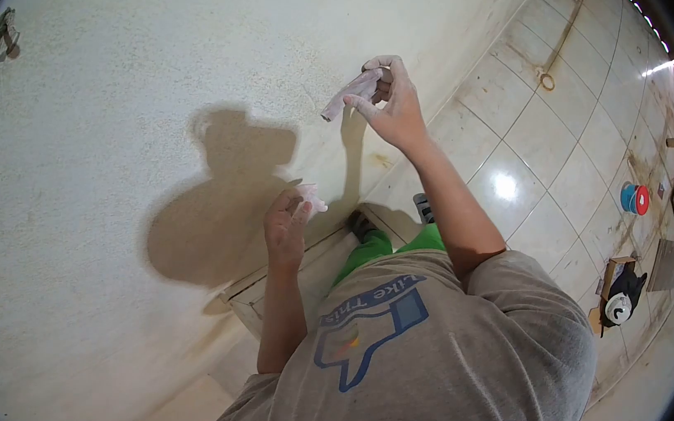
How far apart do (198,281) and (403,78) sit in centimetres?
46.1

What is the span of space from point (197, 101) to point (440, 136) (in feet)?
4.123

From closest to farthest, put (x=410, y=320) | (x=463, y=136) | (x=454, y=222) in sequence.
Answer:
1. (x=410, y=320)
2. (x=454, y=222)
3. (x=463, y=136)

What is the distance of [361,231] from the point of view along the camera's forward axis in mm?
1373

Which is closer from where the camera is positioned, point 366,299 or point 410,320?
point 410,320

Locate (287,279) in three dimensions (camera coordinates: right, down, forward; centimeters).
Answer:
(-7.1, 10.0, 35.4)

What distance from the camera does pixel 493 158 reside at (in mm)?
1143

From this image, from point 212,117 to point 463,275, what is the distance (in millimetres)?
399

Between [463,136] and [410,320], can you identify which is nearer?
[410,320]

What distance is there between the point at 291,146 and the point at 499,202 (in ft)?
4.061

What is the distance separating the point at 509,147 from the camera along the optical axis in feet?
3.564

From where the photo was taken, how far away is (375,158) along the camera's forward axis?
896mm

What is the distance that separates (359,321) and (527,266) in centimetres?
25.9

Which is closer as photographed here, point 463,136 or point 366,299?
point 366,299

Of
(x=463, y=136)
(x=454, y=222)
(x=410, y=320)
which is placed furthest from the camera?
(x=463, y=136)

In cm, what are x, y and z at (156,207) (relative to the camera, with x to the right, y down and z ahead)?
(-17.3, -0.3, 19.9)

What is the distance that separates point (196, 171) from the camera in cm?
22.2

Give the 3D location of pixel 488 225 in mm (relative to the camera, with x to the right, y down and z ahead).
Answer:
(235, 22, 344)

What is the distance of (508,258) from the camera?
1.039 feet

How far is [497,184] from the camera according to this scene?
1147 mm

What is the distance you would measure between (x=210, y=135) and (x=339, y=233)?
113.2 cm

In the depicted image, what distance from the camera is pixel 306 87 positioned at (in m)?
0.269

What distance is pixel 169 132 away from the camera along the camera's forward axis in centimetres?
16.0
